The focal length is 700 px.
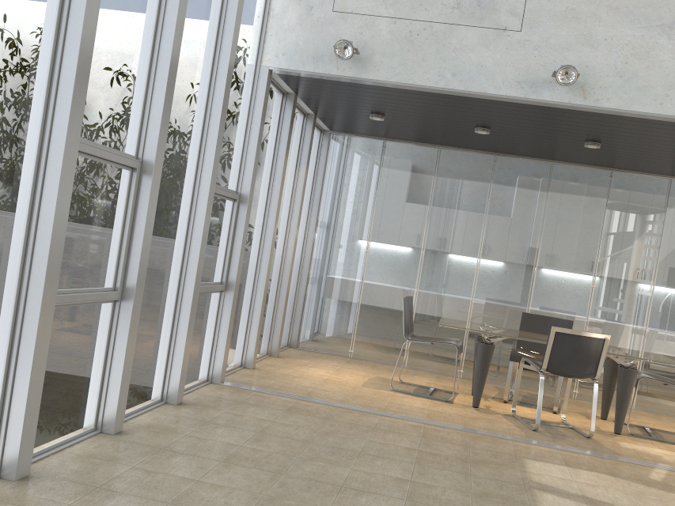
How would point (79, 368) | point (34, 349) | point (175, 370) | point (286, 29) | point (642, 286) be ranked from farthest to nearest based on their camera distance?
point (642, 286) → point (286, 29) → point (175, 370) → point (79, 368) → point (34, 349)

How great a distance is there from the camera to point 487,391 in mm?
7615

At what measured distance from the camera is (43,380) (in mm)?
3335

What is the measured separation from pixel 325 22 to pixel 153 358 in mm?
3049

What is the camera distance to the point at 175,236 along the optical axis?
15.9 feet

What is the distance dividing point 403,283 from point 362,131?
6.13ft

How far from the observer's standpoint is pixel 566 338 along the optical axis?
5938 mm

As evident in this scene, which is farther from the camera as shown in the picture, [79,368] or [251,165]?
[251,165]

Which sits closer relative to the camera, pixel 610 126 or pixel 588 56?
pixel 588 56

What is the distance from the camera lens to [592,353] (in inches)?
235

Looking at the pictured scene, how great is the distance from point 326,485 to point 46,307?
172 centimetres

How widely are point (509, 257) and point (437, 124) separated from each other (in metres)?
2.01

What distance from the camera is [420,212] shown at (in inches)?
332

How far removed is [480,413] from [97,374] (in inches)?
143

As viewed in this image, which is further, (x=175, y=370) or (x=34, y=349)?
(x=175, y=370)

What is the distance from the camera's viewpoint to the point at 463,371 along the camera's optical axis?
8250mm

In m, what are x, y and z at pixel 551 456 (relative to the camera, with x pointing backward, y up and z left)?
(-5.18, -1.53, -1.61)

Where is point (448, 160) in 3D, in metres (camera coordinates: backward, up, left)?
(-8.39, 1.10, -1.33)

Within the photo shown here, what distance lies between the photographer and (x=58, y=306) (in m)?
3.57

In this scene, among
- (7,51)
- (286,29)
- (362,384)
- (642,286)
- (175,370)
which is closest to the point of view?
(7,51)

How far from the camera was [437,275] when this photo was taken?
8364 millimetres

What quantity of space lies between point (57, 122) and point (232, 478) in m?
1.97

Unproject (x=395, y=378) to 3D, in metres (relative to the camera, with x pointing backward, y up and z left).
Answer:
(-7.57, -1.36, -0.63)
